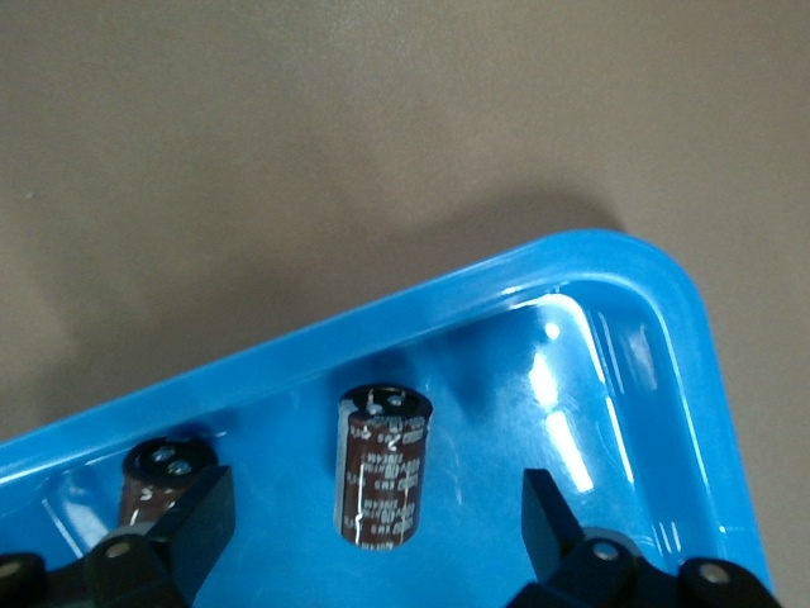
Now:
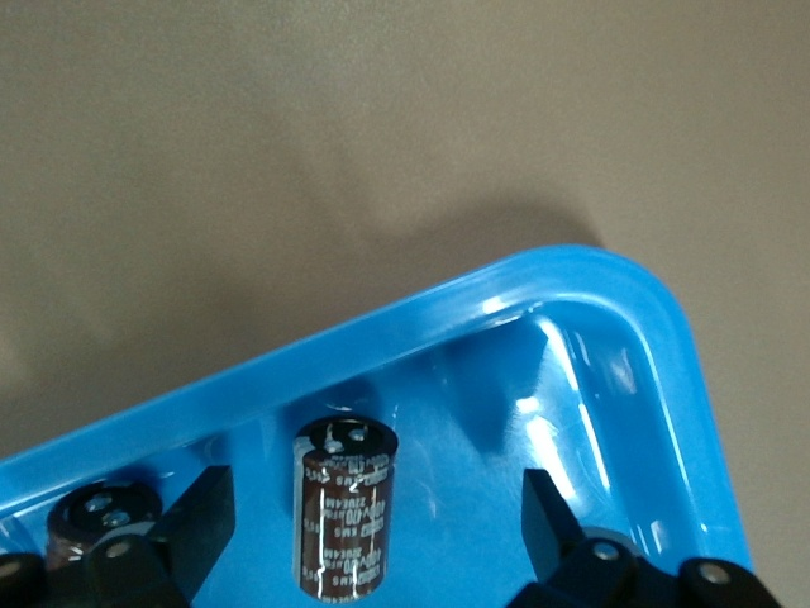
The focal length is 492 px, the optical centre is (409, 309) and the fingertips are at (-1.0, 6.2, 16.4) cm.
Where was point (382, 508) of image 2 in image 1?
[418, 466]
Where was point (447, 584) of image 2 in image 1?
[471, 544]
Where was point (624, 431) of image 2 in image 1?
[642, 407]
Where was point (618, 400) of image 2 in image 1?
[637, 379]
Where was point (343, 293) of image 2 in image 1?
[384, 272]
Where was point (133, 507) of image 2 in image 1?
[194, 459]
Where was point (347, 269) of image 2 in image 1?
[388, 250]
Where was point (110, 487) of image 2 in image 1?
[172, 441]
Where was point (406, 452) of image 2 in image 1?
[438, 420]
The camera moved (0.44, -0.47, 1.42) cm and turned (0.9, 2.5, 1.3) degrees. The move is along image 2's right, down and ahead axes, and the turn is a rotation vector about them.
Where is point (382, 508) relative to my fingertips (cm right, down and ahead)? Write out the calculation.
In image 1: (418, 466)
Lens distortion: small
Without the rotation = (418, 466) rotated by (-0.9, -2.5, -1.3) degrees = (400, 475)
Disparity in y = 475 - 508 = -33 px
Pixels from centre = 475 - 309 = 166 px
Depth = (focal length * move down - pixels from centre * move ahead) / disparity = (492 * (-0.47) - 166 * 1.42) / (-33) = (-231.24 - 235.72) / (-33) = -466.96 / (-33) = 14.2 cm
Right of the camera = (x - centre x) * depth / focal length = (382 - 409) * 14.2 / 492 = -0.8 cm
Down from the camera = (y - centre y) * depth / focal length = (508 - 309) * 14.2 / 492 = 5.7 cm
Offset = (right, down, depth) - fingertips = (-0.8, 5.7, 14.2) - (-1.0, 6.2, 16.4) = (0.2, -0.5, -2.2) cm
Between the fingers? yes
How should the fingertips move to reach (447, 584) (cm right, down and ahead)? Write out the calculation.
In image 1: (471, 544)
Lens distortion: small
Without the rotation = (471, 544) rotated by (-0.9, -2.5, -1.3) degrees = (455, 551)
Disparity in y = 551 - 584 = -33 px
Pixels from centre = 551 - 309 = 242 px
Depth = (focal length * move down - pixels from centre * move ahead) / disparity = (492 * (-0.47) - 242 * 1.42) / (-33) = (-231.24 - 343.64) / (-33) = -574.88 / (-33) = 17.4 cm
Right of the camera = (x - centre x) * depth / focal length = (447 - 409) * 17.4 / 492 = 1.3 cm
Down from the camera = (y - centre y) * depth / focal length = (584 - 309) * 17.4 / 492 = 9.7 cm
Offset = (right, down, depth) - fingertips = (1.3, 9.7, 17.4) - (-1.0, 6.2, 16.4) = (2.3, 3.5, 1.0) cm
Between the fingers? no
